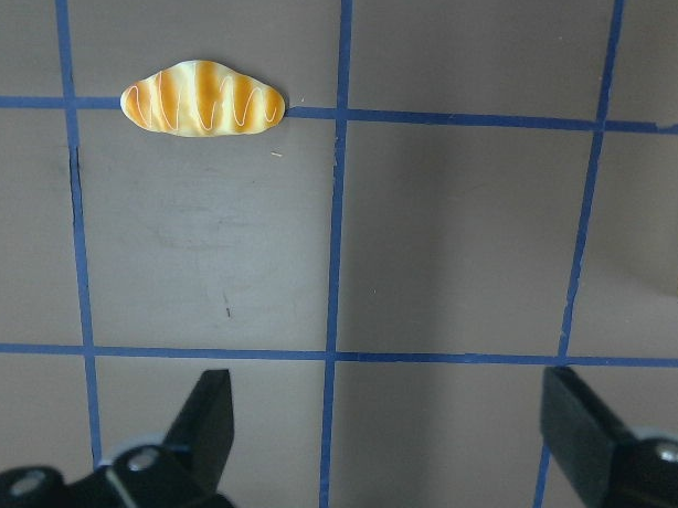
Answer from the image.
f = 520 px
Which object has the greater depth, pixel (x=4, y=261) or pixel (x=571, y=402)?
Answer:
pixel (x=4, y=261)
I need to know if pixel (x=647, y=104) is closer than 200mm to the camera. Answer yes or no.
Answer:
No.
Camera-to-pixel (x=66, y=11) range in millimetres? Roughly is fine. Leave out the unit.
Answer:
435
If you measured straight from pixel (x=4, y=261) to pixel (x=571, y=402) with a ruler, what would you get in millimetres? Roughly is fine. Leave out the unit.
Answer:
520
